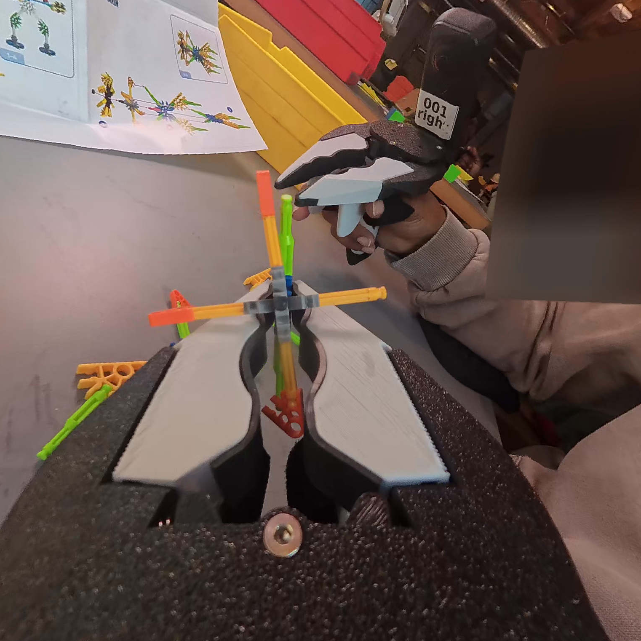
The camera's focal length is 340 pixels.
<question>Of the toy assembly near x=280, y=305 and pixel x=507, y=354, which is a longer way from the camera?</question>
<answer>Pixel x=507, y=354.</answer>
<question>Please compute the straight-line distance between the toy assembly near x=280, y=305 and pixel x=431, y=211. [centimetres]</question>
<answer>27.4 centimetres.</answer>
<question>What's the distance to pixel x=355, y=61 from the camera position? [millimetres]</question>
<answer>653 millimetres.</answer>
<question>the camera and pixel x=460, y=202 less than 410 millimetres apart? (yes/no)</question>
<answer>No.</answer>
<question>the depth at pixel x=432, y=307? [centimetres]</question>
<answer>42.7 centimetres.</answer>
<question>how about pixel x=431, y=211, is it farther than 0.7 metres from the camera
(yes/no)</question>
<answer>No.</answer>
